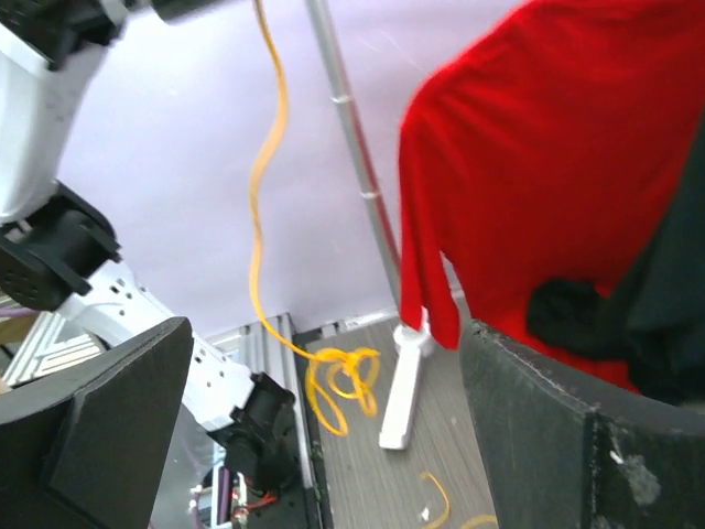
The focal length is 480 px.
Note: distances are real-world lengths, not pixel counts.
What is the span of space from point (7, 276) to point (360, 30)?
0.500 m

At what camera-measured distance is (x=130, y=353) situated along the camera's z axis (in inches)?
4.23

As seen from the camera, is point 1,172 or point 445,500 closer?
point 1,172

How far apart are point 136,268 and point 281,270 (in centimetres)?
23.5

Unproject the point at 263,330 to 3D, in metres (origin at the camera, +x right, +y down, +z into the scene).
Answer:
(-0.157, 0.115, 0.831)

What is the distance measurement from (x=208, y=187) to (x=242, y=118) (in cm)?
11.7

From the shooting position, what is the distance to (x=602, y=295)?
646 mm

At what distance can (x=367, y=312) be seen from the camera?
872 millimetres

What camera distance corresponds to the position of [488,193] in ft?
1.645

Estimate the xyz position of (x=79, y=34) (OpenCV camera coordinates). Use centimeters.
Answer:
(-16.6, -14.0, 28.1)

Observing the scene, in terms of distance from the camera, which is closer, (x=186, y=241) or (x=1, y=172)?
(x=1, y=172)

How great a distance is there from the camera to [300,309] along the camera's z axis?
2.782ft

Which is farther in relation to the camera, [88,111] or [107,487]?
[88,111]

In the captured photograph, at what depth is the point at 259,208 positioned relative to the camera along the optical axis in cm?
73.6

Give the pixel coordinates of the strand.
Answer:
[257, 220]

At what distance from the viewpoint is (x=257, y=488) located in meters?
0.542

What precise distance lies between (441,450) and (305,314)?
1.218 ft

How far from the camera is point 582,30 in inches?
16.41
